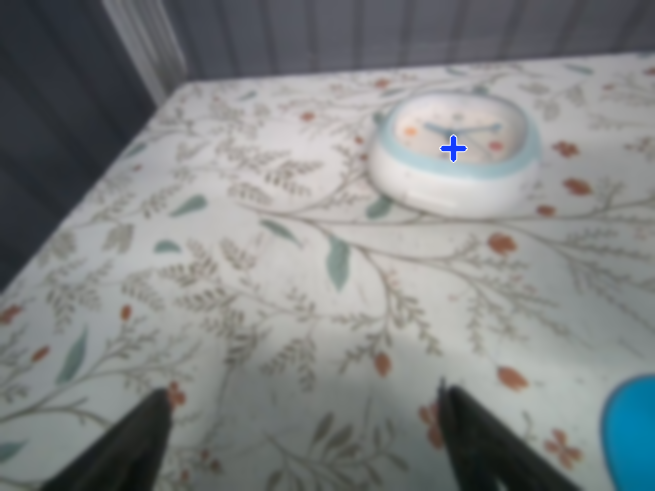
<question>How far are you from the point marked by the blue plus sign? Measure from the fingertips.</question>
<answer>16.9cm</answer>
